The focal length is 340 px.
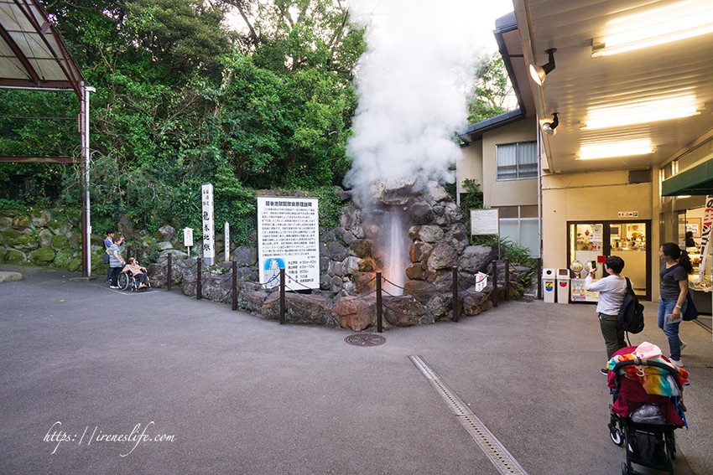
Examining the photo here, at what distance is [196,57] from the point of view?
14453 millimetres

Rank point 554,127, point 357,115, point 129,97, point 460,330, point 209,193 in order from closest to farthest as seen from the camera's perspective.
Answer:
point 554,127
point 460,330
point 209,193
point 129,97
point 357,115

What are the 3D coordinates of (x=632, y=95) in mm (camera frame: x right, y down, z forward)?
(3886, -1993, 4777)

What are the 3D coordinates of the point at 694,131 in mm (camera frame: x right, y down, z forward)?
(6160, -1928, 6199)

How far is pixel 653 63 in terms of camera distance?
3891mm

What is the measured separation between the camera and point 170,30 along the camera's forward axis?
550 inches

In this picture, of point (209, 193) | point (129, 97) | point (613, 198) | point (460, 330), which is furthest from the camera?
point (129, 97)

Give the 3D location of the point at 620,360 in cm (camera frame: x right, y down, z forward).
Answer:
(212, 99, 273)

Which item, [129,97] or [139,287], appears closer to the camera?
[139,287]

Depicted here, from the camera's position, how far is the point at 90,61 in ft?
47.0

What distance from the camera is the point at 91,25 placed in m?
13.4

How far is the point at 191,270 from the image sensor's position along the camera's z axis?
11461 mm

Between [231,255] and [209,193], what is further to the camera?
[231,255]

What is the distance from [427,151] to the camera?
46.5 feet

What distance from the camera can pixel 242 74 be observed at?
13.7m

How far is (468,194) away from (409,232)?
352cm

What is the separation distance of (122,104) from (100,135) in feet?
4.88

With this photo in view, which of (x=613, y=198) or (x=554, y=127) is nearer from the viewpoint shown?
(x=554, y=127)

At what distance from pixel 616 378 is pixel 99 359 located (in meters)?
6.39

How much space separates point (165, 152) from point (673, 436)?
1535 cm

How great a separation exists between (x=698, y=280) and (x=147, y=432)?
401 inches

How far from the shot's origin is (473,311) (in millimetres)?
7926

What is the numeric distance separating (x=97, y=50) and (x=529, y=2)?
1707 centimetres
